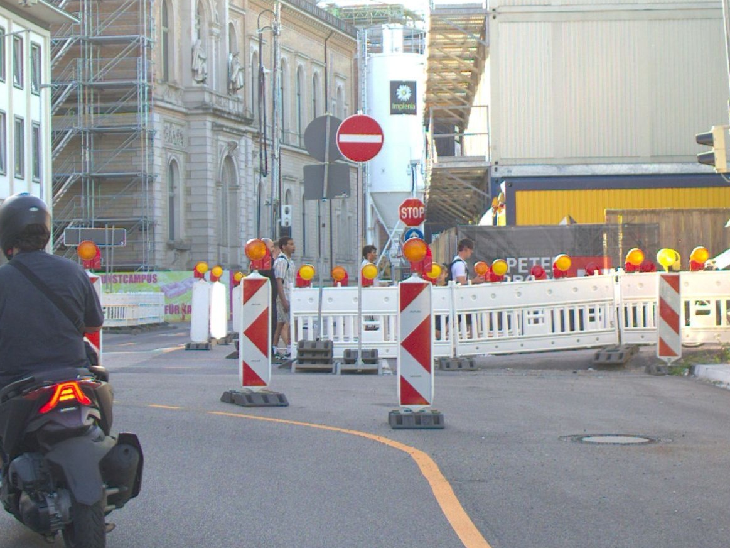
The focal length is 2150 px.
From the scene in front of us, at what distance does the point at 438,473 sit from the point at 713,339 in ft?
47.7

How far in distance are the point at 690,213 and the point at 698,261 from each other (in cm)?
555

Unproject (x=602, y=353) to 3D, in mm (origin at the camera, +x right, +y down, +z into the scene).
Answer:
(3148, 1040, 28606)

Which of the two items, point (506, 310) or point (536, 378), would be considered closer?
point (536, 378)

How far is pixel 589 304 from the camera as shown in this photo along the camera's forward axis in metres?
28.1

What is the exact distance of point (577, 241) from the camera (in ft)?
107

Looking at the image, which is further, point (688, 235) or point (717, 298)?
point (688, 235)

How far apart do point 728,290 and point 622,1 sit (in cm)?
1305

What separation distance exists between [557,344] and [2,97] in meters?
46.4

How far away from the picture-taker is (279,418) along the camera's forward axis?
18.4 m

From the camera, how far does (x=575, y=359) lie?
91.8 ft

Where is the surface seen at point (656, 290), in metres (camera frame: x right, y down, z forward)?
(3.78, 0.20, 28.00)

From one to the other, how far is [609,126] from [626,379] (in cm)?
1522

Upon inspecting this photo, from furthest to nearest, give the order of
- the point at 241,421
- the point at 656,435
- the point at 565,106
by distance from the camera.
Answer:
the point at 565,106 > the point at 241,421 > the point at 656,435

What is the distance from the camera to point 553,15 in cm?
3982

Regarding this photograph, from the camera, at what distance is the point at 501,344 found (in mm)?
28156

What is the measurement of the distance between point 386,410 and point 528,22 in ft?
69.3

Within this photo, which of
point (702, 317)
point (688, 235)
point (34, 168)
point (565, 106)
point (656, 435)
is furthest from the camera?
point (34, 168)

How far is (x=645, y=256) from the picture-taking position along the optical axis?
106 feet

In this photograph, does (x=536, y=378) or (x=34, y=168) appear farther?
(x=34, y=168)

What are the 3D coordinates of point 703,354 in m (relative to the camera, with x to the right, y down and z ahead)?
(4.30, 1.01, 27.50)

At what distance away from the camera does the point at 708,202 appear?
37.0 metres

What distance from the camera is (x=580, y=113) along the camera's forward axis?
3977 centimetres
